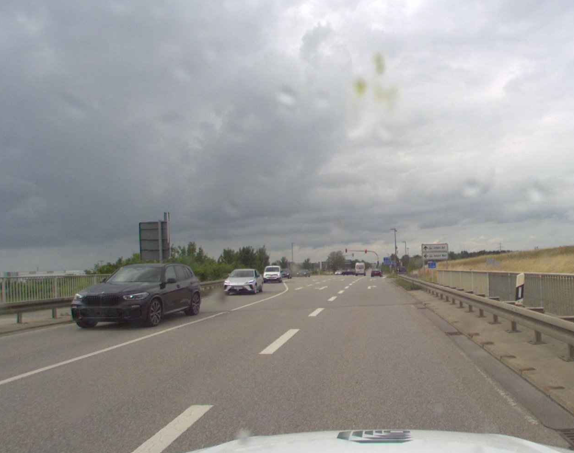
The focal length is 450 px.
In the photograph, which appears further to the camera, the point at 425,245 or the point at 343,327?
the point at 425,245

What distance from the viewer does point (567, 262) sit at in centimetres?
3523

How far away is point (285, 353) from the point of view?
7.99m

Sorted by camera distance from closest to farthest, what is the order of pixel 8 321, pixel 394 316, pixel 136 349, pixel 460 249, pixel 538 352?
pixel 538 352 → pixel 136 349 → pixel 394 316 → pixel 8 321 → pixel 460 249

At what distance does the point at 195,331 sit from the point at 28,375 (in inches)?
178

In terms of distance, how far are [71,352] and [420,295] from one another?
15.4 m

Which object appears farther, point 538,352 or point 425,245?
point 425,245

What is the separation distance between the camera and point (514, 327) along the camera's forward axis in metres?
8.27

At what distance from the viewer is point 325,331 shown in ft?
34.2

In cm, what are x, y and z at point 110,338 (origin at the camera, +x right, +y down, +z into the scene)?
(-387, 254, 1089)

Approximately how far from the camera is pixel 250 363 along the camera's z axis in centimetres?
718

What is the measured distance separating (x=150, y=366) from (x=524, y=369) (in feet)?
18.5

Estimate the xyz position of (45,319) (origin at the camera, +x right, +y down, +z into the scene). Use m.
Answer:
(-7.44, 2.97, 15.65)

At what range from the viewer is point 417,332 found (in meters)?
9.51

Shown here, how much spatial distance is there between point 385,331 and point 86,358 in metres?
5.89

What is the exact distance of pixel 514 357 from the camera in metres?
6.14

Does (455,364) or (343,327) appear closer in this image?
(455,364)

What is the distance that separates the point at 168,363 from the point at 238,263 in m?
65.1

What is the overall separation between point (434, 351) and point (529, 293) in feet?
13.2

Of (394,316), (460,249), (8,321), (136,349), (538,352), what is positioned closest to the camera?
(538,352)

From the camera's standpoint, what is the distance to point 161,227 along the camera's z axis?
35188 mm

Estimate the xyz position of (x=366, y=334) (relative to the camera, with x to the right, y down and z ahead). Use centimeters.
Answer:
(183, 241, 977)

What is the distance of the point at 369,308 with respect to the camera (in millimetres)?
15913
